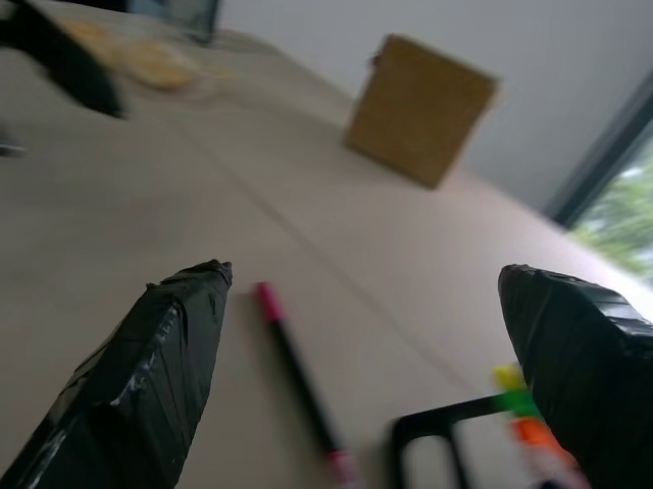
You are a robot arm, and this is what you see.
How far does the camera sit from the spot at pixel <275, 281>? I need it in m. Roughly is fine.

0.29 m

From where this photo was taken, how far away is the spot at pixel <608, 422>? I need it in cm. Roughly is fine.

6 cm

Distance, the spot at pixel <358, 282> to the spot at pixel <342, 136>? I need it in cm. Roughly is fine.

33 cm

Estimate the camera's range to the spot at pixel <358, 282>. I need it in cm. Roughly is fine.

33 cm

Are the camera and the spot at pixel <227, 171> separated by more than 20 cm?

yes

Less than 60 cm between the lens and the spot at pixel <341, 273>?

yes

